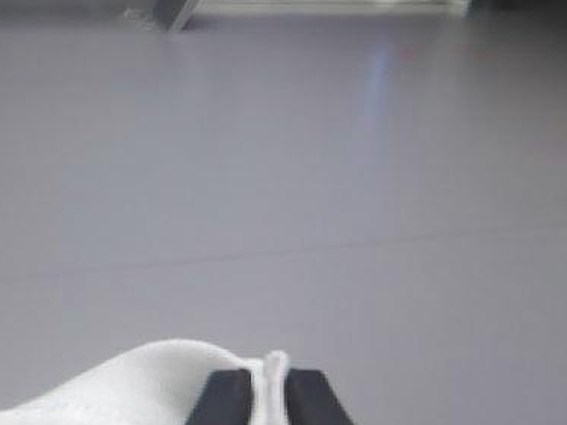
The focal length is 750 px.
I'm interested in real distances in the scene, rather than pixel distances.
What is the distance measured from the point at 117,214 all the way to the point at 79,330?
34.4cm

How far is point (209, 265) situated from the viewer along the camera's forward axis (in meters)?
1.186

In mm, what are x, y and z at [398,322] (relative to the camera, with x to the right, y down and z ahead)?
(167, 161, 1093)

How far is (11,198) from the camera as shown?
1.321 meters

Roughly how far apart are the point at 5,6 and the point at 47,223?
5.302 ft

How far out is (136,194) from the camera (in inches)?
54.45

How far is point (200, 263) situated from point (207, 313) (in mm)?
139

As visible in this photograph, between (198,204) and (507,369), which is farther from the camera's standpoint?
(198,204)

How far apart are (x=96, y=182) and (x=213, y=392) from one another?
135.3cm

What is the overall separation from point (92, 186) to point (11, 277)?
337 mm

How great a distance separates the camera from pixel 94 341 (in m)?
0.987

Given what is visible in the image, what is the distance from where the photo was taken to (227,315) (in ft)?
3.516

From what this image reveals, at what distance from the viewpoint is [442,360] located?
102.3cm

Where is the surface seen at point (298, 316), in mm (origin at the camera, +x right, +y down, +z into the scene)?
(22, 152, 1085)

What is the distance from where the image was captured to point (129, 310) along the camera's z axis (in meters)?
1.054

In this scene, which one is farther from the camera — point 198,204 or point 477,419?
point 198,204

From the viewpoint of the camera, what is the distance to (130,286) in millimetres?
1107

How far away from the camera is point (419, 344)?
1.053 m

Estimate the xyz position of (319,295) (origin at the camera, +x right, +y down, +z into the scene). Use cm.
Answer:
(5.5, 12.7, 113.8)

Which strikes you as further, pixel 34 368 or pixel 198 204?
pixel 198 204

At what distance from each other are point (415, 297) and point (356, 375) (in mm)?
230
